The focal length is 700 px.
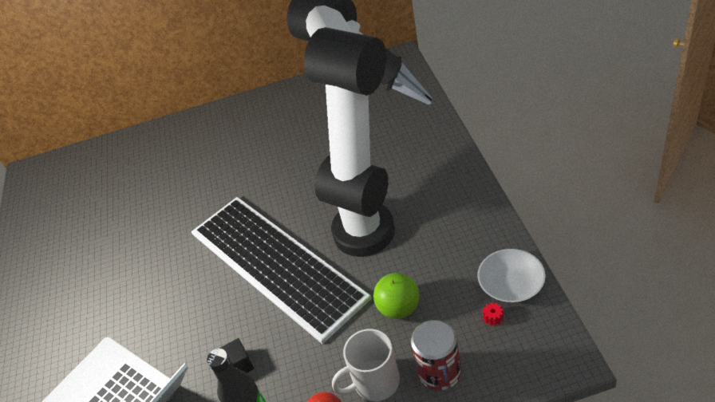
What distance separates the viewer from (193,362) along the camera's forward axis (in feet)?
4.30

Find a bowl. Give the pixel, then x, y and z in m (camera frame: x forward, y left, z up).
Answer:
(511, 275), at (1.313, -0.288, -0.140)

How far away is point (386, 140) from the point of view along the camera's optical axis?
164.0cm

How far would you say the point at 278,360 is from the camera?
1281 mm

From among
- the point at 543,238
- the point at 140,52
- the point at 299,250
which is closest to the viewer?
the point at 299,250

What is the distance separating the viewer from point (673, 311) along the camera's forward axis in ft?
6.42

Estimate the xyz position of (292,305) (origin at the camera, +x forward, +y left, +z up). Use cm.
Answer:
(133.9, 12.4, -20.1)

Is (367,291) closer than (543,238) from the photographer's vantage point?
Yes

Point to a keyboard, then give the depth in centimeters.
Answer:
(282, 269), 140.6 centimeters

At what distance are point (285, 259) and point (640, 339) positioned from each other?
1.08 metres

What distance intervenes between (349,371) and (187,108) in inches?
39.17

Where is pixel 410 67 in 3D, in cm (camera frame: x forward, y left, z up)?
(181.9, -13.8, 34.8)

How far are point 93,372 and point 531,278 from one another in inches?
33.12

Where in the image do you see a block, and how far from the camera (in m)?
(238,356), 1.249 m

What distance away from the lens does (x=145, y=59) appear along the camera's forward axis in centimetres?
174.1

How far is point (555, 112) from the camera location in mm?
2602

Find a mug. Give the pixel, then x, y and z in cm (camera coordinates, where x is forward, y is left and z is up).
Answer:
(369, 356), at (123.1, -2.0, -27.5)

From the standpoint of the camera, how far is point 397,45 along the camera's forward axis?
189.8 centimetres

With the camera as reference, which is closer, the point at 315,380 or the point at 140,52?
the point at 315,380

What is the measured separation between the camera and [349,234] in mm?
1412

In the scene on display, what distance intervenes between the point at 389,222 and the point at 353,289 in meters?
0.17
